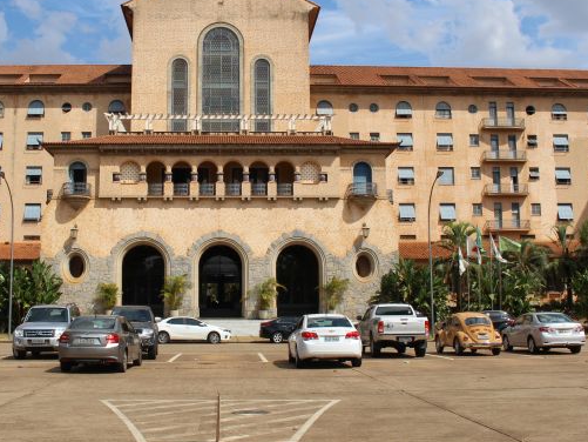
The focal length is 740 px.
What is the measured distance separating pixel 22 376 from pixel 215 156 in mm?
33335

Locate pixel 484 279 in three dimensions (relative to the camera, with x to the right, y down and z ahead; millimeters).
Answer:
(12044, 3692, 47905)

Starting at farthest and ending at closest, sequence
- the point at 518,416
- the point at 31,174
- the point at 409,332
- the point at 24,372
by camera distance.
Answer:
1. the point at 31,174
2. the point at 409,332
3. the point at 24,372
4. the point at 518,416

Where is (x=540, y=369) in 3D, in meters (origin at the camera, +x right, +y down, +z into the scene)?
(6.35, 3.84, 19.59)

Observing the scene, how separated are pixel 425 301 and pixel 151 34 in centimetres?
3010

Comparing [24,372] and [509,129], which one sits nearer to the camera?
[24,372]

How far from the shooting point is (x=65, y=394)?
1364cm

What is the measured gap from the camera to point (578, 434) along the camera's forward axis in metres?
9.45

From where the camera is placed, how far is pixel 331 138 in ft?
168

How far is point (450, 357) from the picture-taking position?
2505cm

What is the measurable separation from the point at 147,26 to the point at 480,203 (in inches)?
1289

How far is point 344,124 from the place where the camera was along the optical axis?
66383 millimetres

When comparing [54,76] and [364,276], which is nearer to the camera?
[364,276]

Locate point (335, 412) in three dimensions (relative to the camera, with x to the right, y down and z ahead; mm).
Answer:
(629, 2947, 11472)

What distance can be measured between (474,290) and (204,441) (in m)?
40.5

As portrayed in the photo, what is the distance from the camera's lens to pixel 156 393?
46.4 feet

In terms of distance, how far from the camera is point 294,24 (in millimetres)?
58929

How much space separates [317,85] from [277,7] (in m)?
9.13

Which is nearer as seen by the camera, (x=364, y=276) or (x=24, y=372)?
(x=24, y=372)

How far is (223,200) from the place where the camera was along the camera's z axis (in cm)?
4959

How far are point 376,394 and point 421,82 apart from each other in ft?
191

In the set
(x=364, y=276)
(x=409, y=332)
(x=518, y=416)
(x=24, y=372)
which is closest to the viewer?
(x=518, y=416)

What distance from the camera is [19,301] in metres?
43.0
